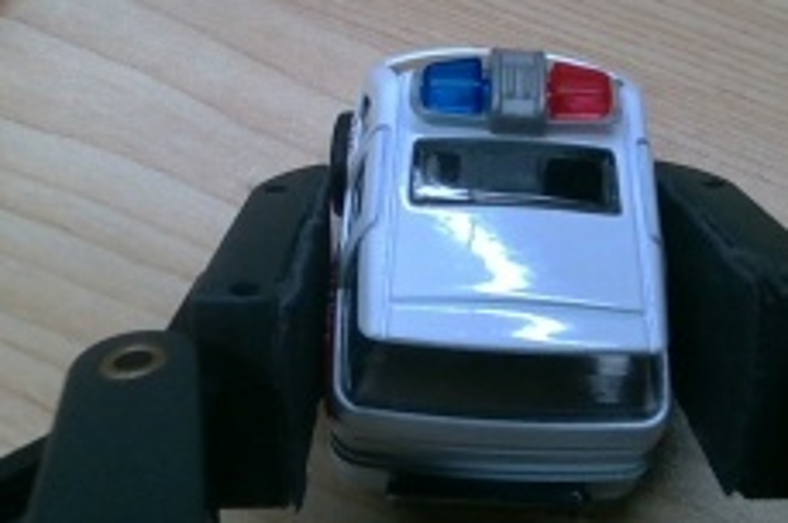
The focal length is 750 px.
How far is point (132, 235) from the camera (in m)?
0.118
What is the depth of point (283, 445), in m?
0.069
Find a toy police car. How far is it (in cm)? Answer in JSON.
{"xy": [500, 356], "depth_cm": 7.3}
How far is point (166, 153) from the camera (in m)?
0.126
